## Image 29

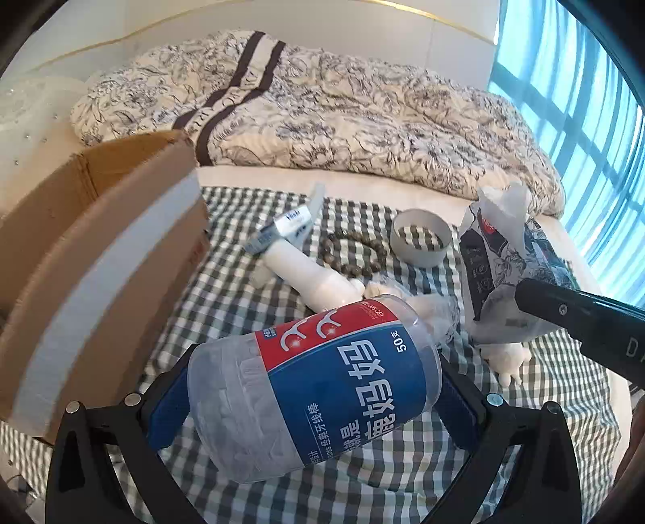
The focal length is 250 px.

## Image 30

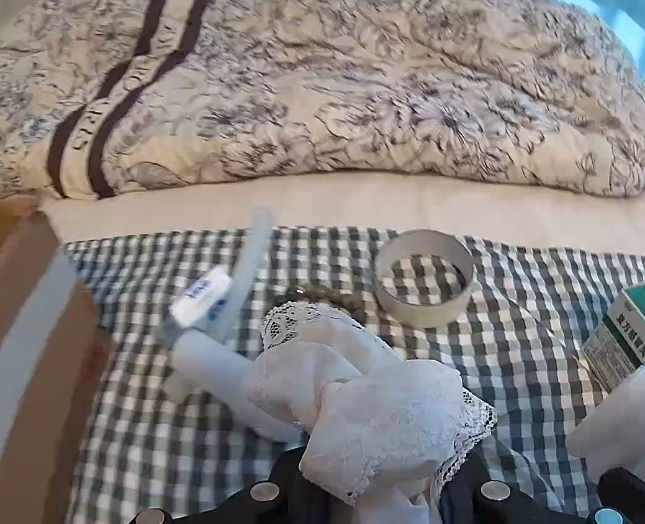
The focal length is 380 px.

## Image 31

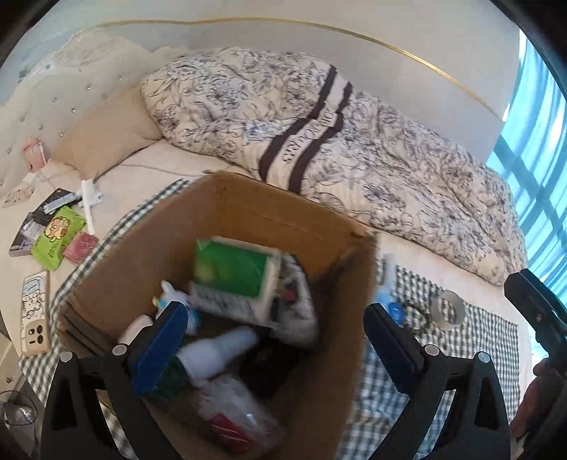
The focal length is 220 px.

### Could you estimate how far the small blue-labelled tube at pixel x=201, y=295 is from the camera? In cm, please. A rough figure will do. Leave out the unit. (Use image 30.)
25

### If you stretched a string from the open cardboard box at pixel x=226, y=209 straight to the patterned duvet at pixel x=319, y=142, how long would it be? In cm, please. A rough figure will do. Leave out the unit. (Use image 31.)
43

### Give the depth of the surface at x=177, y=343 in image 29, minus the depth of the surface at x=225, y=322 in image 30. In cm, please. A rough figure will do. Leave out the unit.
-10

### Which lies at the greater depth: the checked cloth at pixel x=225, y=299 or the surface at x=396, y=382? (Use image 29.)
checked cloth at pixel x=225, y=299

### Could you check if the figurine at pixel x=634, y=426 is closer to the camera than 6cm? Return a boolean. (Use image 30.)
false

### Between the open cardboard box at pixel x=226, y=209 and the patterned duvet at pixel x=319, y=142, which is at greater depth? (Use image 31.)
patterned duvet

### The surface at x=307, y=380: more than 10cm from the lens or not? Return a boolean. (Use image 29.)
false

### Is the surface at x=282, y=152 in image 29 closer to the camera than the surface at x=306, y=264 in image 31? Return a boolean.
false

